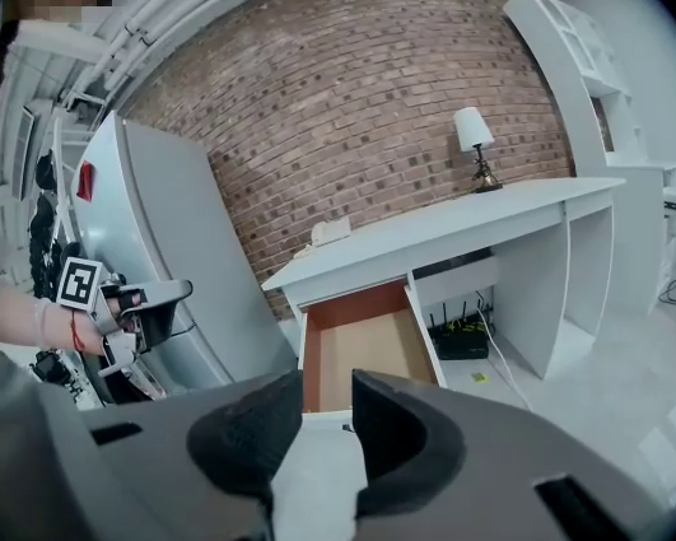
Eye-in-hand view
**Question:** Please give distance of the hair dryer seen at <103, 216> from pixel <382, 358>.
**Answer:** not found

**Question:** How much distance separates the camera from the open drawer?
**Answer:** 51 centimetres

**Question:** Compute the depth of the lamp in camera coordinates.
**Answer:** 64 centimetres

